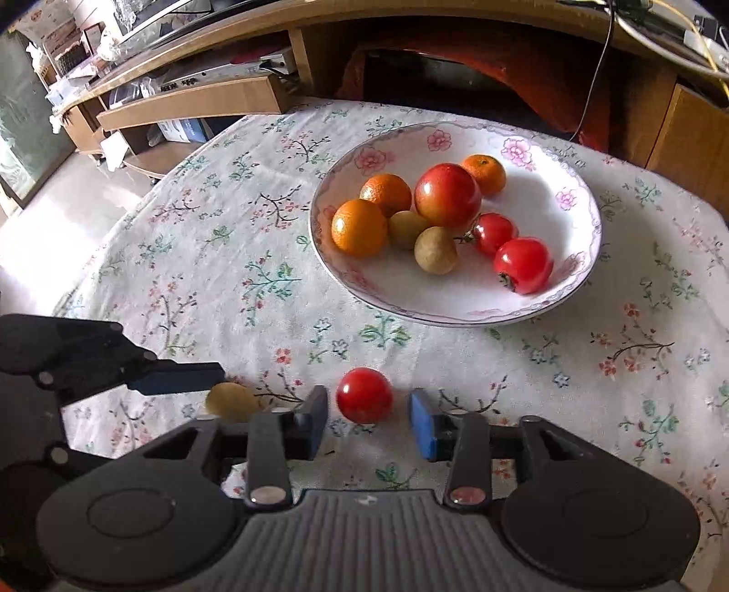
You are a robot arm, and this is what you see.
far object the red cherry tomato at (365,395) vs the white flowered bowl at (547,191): The white flowered bowl
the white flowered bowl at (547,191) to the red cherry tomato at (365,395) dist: 19 centimeters
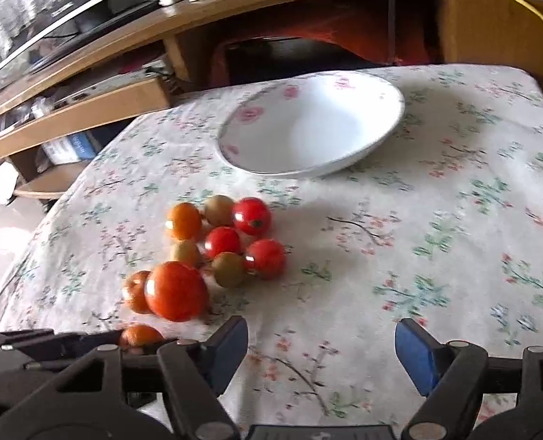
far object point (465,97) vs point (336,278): Point (465,97)
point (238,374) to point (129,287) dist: 11 centimeters
